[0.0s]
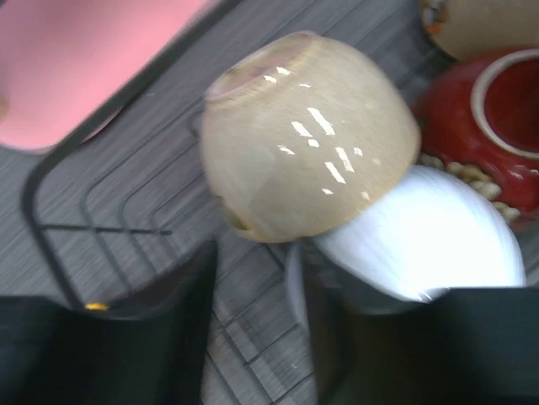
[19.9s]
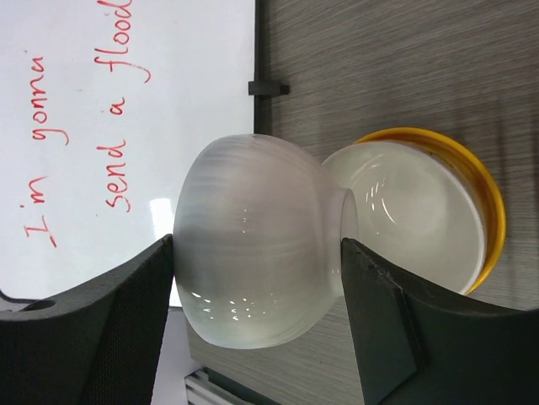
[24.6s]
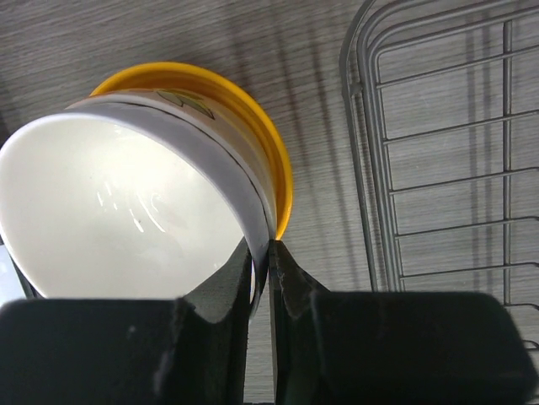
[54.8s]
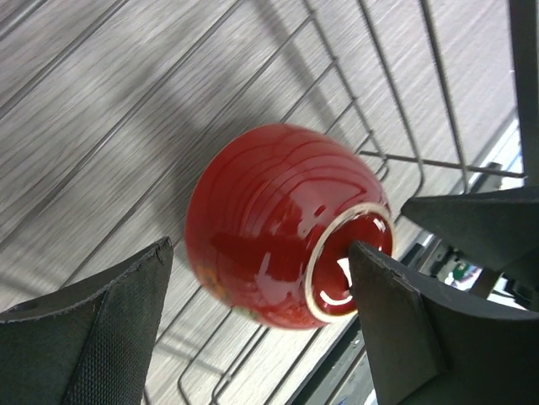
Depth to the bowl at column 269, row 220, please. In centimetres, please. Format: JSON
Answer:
{"estimate_cm": 13.8}
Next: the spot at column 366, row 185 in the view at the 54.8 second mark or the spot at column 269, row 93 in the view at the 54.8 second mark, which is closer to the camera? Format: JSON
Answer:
{"estimate": "spot at column 366, row 185 in the view at the 54.8 second mark"}
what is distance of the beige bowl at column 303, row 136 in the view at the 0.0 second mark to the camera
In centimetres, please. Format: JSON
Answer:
{"estimate_cm": 13.3}
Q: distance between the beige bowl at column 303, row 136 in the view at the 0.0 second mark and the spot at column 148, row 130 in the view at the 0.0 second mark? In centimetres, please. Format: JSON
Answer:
{"estimate_cm": 21.5}
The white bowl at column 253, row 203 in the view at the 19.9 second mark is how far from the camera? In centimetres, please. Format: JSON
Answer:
{"estimate_cm": 12.4}
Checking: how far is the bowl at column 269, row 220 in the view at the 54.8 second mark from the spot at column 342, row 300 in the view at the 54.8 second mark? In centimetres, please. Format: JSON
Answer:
{"estimate_cm": 5.1}
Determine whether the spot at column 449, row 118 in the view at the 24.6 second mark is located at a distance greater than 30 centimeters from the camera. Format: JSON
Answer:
{"estimate": false}
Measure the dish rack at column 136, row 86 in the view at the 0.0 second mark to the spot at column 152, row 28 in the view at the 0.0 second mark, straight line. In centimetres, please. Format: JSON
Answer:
{"estimate_cm": 5.3}
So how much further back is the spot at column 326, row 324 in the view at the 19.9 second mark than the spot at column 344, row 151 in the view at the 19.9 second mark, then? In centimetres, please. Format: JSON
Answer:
{"estimate_cm": 13.8}
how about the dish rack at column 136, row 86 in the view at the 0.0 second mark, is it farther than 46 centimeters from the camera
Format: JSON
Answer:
{"estimate": false}
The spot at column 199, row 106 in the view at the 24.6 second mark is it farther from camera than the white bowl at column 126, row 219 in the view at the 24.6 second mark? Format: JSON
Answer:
{"estimate": false}
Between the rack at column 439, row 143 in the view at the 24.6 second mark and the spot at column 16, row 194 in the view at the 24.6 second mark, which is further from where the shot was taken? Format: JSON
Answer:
{"estimate": "rack at column 439, row 143 in the view at the 24.6 second mark"}
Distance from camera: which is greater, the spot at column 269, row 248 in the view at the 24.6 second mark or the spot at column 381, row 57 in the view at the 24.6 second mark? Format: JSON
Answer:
{"estimate": "spot at column 381, row 57 in the view at the 24.6 second mark"}
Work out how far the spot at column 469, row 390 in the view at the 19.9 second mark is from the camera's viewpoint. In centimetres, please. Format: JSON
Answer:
{"estimate_cm": 6.2}
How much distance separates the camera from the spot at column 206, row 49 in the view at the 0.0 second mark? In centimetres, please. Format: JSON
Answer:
{"estimate_cm": 30.6}
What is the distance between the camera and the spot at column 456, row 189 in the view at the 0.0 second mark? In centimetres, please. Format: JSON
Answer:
{"estimate_cm": 14.7}
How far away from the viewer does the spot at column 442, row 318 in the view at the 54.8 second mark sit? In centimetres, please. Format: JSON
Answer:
{"estimate_cm": 6.9}
